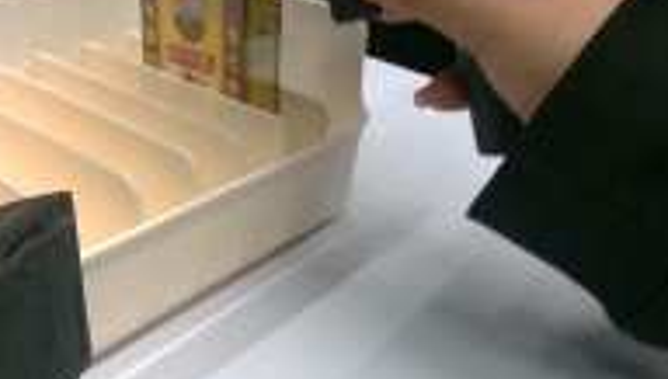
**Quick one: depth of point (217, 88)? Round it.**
That's 13 in.

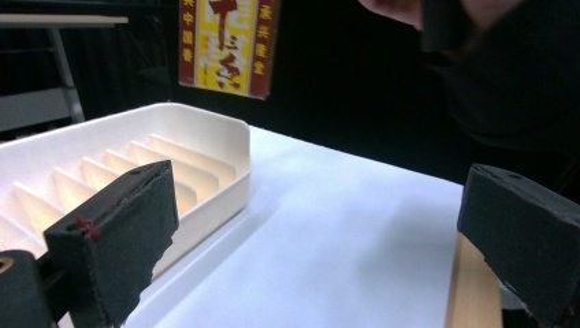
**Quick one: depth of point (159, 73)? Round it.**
That's 70 in.

